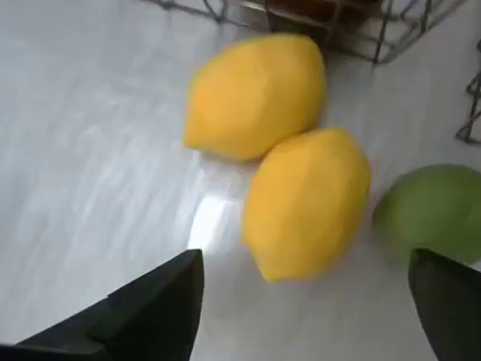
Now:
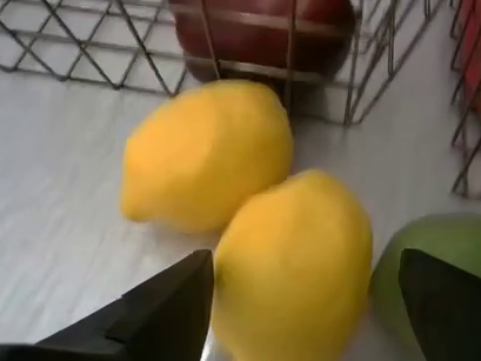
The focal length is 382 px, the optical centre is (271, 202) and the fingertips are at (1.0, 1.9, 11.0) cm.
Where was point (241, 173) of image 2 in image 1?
[278, 121]
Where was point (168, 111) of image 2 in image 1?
[223, 60]
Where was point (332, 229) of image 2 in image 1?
[336, 190]
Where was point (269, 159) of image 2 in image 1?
[302, 108]
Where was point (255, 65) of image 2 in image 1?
[301, 16]
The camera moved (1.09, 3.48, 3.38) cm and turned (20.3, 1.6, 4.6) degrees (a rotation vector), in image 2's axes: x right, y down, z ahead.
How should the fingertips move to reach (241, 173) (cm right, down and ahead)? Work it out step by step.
Match in image 1: (278, 121)
Lens distortion: small
Corrected for the turn = (278, 121) rotated by (-20.3, -1.6, -4.6) degrees = (266, 258)
Parallax in y = 258 - 173 = 85 px
Pixels from centre = 258 - 202 = 56 px
Depth = (focal length · move down - pixels from centre · move ahead) / parallax = (382 · 3.48 - 56 · 3.38) / 85 = (1329.36 - 189.28) / 85 = 1140.08 / 85 = 13.4 cm
Right of the camera = (x - centre x) · depth / focal length = (241 - 271) · 13.4 / 382 = -1.1 cm
Down from the camera = (y - centre y) · depth / focal length = (173 - 202) · 13.4 / 382 = -1.0 cm
From the fingertips = (right, down, depth) - fingertips = (-1.1, -1.0, 13.4) - (1.0, 1.9, 11.0) = (-2.1, -2.9, 2.4) cm
Between the fingers? no
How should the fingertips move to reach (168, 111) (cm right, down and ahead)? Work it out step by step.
Match in image 1: (223, 60)
Lens distortion: small
Corrected for the turn = (223, 60) rotated by (-20.3, -1.6, -4.6) degrees = (210, 205)
Parallax in y = 205 - 111 = 94 px
Pixels from centre = 205 - 202 = 3 px
Depth = (focal length · move down - pixels from centre · move ahead) / parallax = (382 · 3.48 - 3 · 3.38) / 94 = (1329.36 - 10.14) / 94 = 1319.22 / 94 = 14.0 cm
Right of the camera = (x - centre x) · depth / focal length = (168 - 271) · 14.0 / 382 = -3.8 cm
Down from the camera = (y - centre y) · depth / focal length = (111 - 202) · 14.0 / 382 = -3.3 cm
From the fingertips = (right, down, depth) - fingertips = (-3.8, -3.3, 14.0) - (1.0, 1.9, 11.0) = (-4.8, -5.2, 3.0) cm
Between the fingers? no
